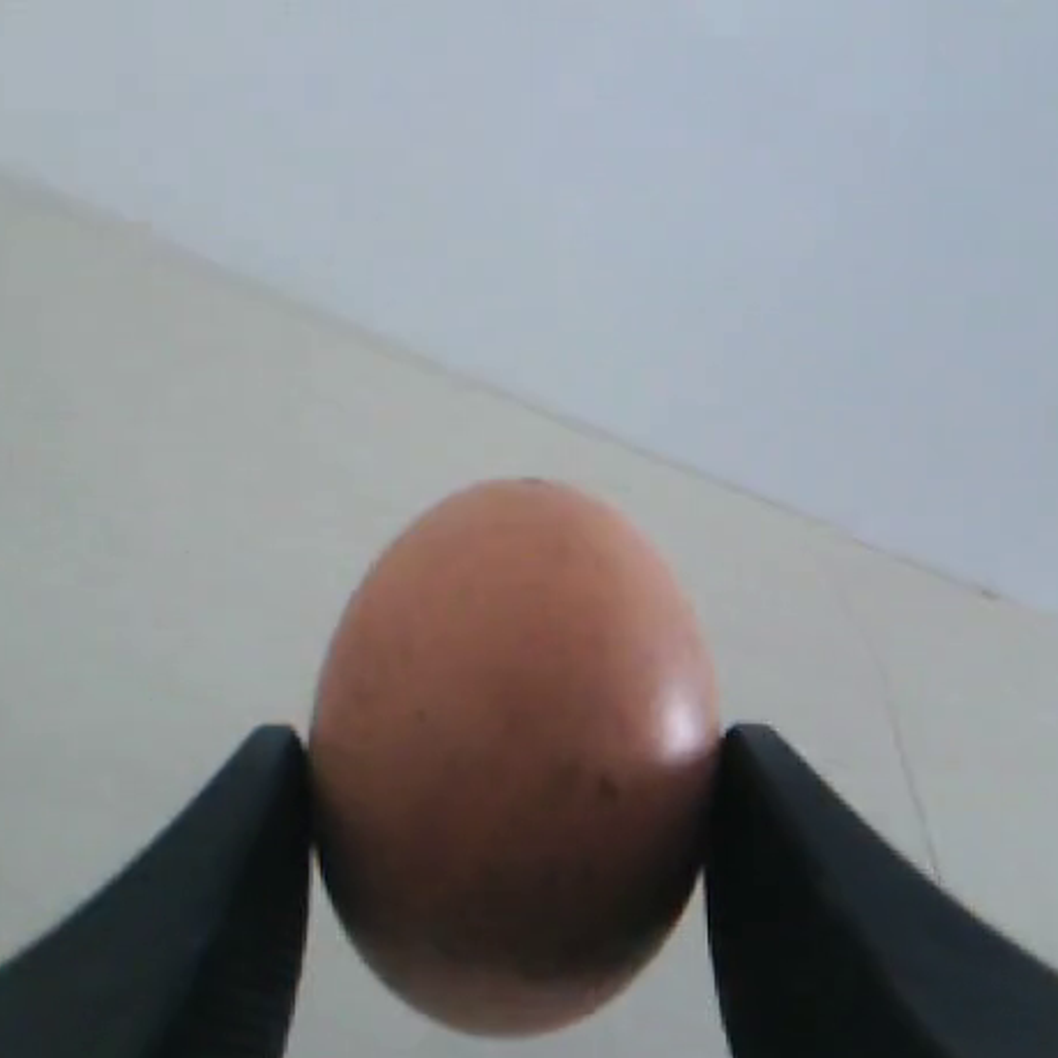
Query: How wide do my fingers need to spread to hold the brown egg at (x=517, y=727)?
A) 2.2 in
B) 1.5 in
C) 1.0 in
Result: B) 1.5 in
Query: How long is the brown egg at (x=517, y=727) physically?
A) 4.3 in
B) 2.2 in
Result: B) 2.2 in
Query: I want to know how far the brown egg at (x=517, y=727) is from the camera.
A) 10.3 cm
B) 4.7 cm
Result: A) 10.3 cm
